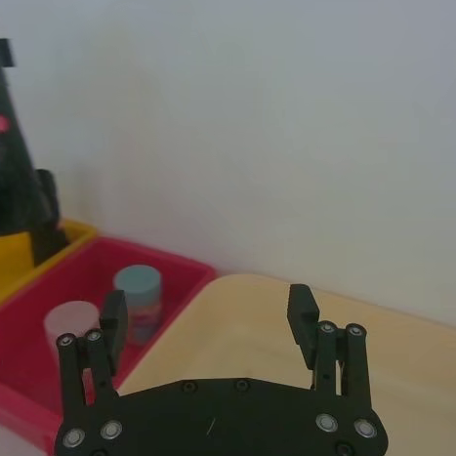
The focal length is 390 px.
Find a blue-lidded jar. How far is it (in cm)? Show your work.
Pixel: (139, 281)
Opposite edges: (138, 265), (138, 344)
Span in pixels = 344 - 265 = 79 px
Physical span: about 8.8 cm
Depth = focal length * physical span / span in pixels = 390 * 8.8 / 79 = 43.4 cm
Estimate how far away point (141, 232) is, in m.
0.51
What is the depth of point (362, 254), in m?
0.38
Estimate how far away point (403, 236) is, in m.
0.35
